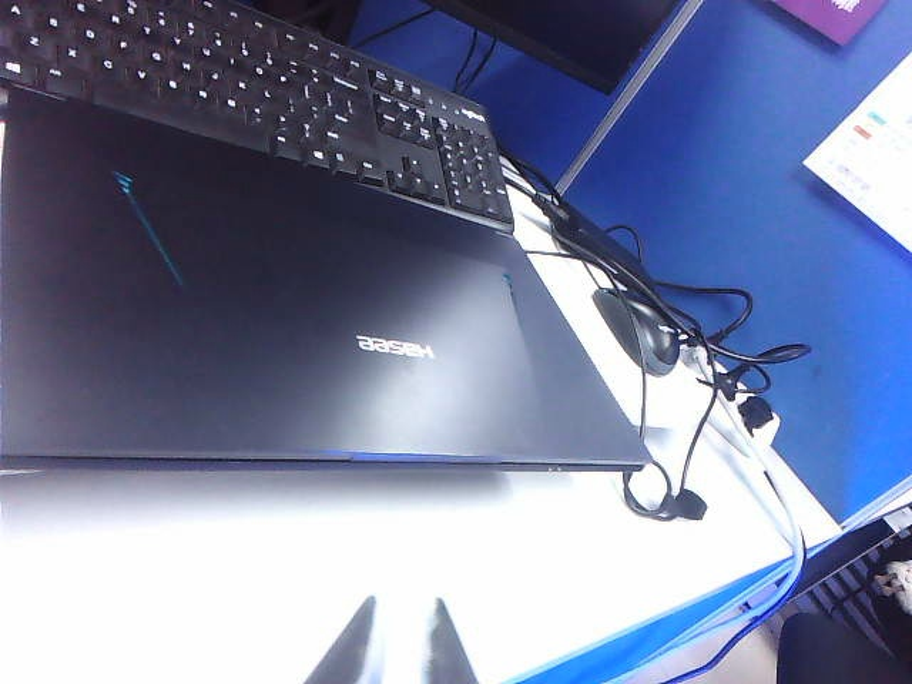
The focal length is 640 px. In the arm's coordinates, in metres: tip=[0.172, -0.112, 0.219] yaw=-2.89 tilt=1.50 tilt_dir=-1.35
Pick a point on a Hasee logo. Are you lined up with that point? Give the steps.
Hasee logo: pixel (395, 345)
Going straight down, the gripper lands: below the picture
Error right in the picture ≈ 0.021 m
Error up in the picture ≈ 0.236 m
Picture right, in the arm's axes = (cos(yaw), sin(yaw)) = (cos(-2.89), sin(-2.89)) = (-0.969, -0.249)
Picture up, in the arm's axes = (-sin(yaw), cos(yaw)) = (0.249, -0.969)
Move = error right × picture right + error up × picture up = 0.021 × (-0.969, -0.249) + 0.236 × (0.249, -0.969) = (0.038, -0.234) m
Goal = tip + move = (0.172, -0.112) + (0.038, -0.234) = (0.210, -0.346) m
Length of the move = √(0.038² + (-0.234)²) = 0.237 m
Lined up (within 0.02 m)? 0.237 ≥ 0.02, so no
